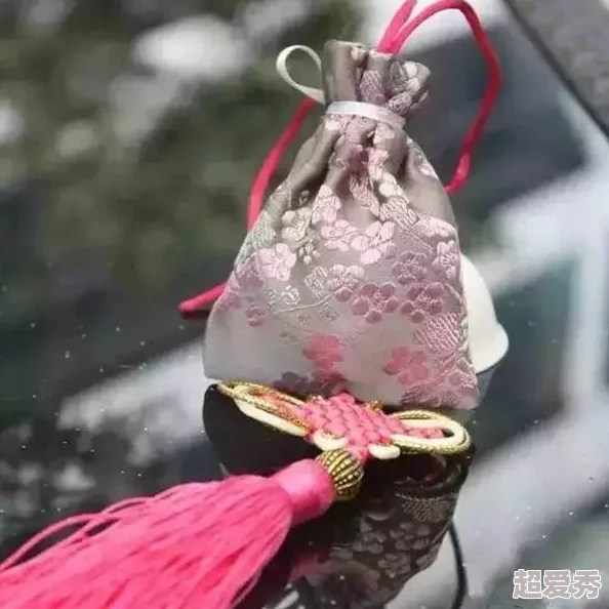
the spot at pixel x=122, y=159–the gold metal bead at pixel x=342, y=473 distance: 215 mm
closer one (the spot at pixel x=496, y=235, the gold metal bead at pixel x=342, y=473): the gold metal bead at pixel x=342, y=473
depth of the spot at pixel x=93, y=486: 526 mm
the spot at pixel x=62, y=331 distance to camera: 584 mm
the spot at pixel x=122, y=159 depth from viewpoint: 675 mm
